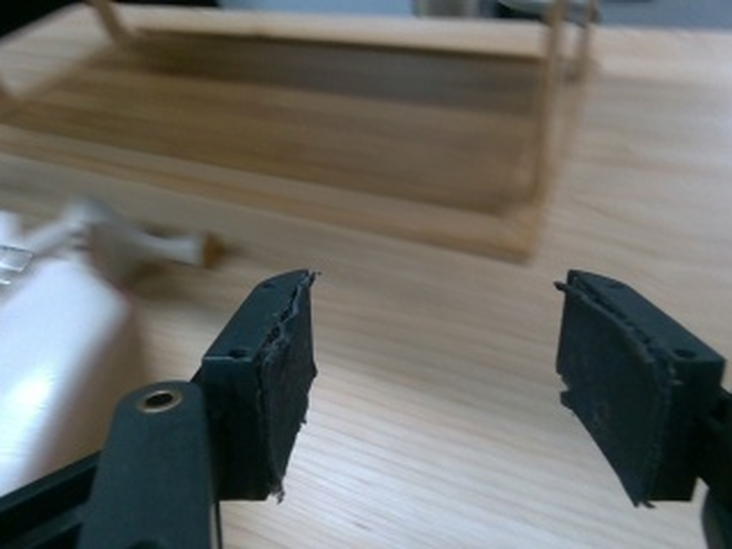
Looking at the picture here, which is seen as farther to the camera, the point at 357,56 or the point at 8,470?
the point at 357,56

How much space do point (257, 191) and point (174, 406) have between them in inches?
9.91

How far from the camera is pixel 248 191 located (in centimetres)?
30.7

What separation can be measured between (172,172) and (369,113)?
5.43 inches

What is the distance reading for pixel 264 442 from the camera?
0.072 meters

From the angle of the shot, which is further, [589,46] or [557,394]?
[589,46]

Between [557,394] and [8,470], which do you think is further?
[557,394]

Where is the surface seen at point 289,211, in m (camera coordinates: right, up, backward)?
(-0.044, 0.036, -0.290)

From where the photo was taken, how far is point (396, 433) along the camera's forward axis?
0.616 feet

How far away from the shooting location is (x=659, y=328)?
7.3 cm

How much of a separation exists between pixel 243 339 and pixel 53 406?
12.1cm

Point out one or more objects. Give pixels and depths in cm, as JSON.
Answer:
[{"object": "wooden shelf rack", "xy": [289, 138], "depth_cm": 34.1}, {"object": "white shoe", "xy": [19, 344], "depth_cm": 17.7}]

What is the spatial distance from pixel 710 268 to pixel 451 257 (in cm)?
11.8

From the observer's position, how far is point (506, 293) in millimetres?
225

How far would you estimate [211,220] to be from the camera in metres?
0.297

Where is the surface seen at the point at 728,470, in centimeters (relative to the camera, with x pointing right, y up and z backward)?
(4.8, -2.6, -6.2)

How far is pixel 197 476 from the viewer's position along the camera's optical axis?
55 millimetres

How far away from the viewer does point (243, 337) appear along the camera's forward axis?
76 mm
